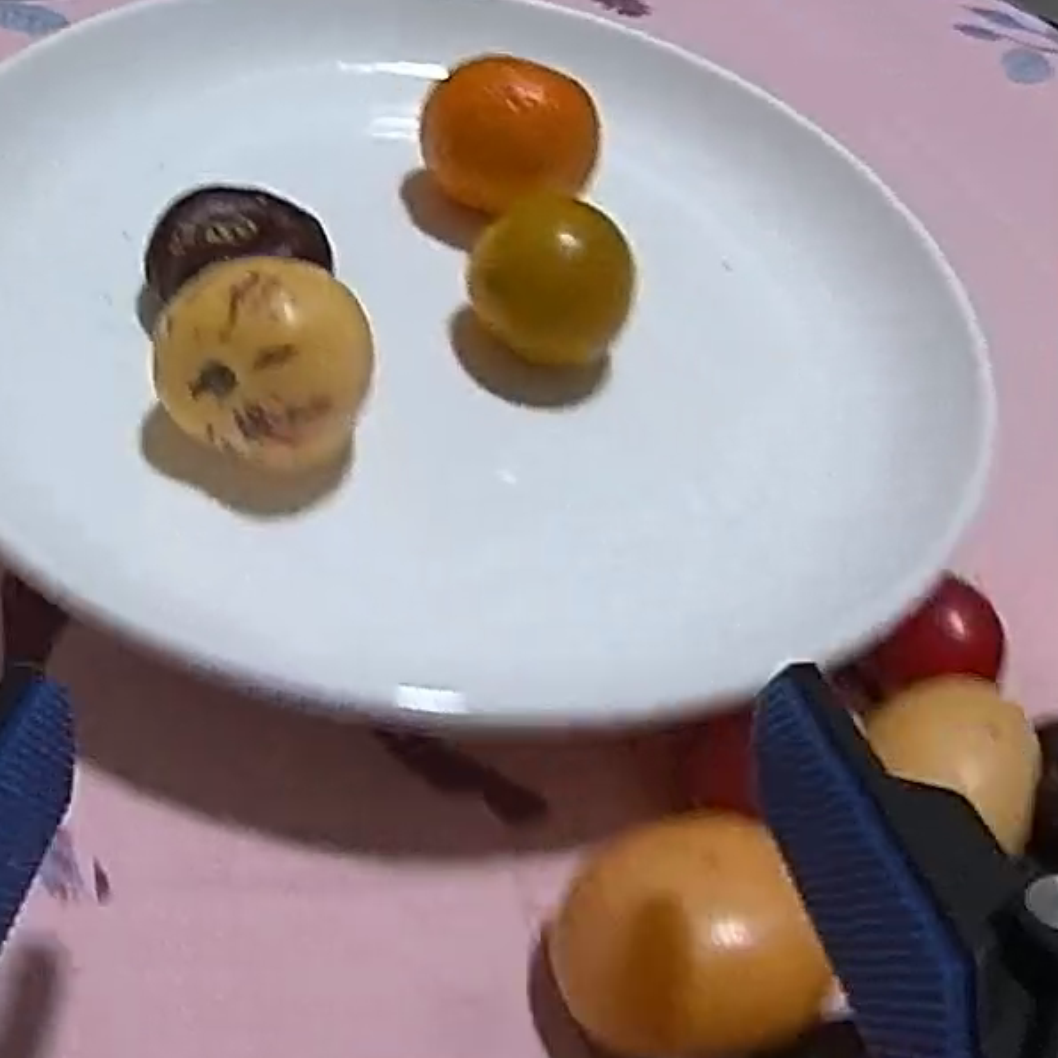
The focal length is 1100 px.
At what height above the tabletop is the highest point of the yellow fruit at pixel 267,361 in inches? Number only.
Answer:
1.8
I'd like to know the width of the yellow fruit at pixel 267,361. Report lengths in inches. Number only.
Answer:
1.6
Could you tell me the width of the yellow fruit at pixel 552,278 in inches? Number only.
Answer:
1.4
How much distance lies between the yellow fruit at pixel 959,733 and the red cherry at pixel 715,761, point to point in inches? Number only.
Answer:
1.6
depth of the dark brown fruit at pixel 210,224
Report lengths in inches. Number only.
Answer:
9.4
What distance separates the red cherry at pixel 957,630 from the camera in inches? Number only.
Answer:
7.3
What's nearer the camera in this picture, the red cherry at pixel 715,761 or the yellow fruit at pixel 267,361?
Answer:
red cherry
